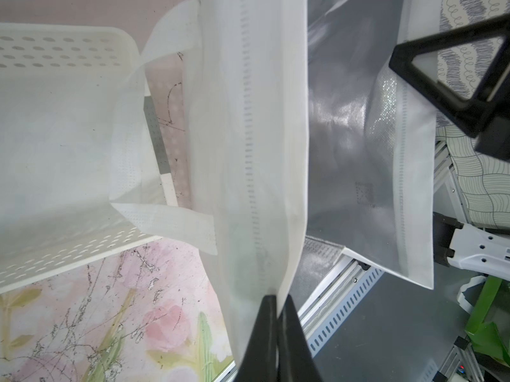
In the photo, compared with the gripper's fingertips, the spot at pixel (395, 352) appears lower.
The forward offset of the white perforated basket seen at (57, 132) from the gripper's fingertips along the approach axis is 202 mm.
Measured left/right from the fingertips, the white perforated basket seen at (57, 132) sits 270 mm left.
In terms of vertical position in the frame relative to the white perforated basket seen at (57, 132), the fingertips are further down.
